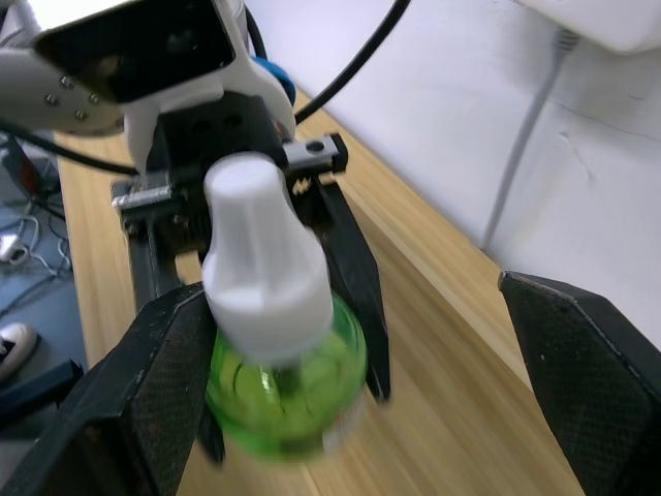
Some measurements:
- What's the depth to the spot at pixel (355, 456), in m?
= 0.221
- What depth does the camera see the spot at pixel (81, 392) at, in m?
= 0.061
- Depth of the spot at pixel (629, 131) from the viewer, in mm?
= 211
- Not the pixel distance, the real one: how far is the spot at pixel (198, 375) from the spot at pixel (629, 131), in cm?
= 24.2
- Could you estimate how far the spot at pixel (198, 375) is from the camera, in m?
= 0.082
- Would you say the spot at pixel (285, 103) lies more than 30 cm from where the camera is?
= No.
